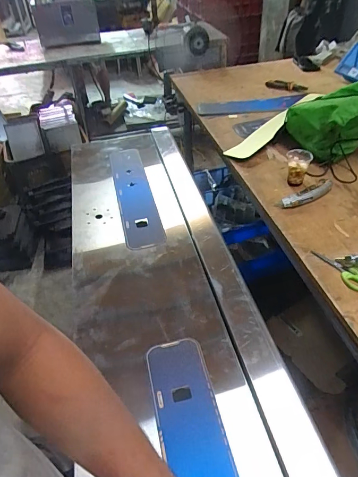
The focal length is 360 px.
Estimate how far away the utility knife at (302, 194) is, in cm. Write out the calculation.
Edges: (278, 206), (331, 181)
True size parallel to the image plane: about 14.6 cm
Size in the image = sqrt((331 - 278)^2 + (206 - 181)^2) = 59 px
Depth = focal length * true size / size in the image = 360 * 14.6 / 59 = 89.1 cm
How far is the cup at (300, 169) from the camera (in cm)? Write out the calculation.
Edges: (298, 148), (298, 186)
True size parallel to the image plane: about 10.0 cm
Size in the image = 186 - 148 = 38 px
Depth = focal length * true size / size in the image = 360 * 10.0 / 38 = 94.7 cm
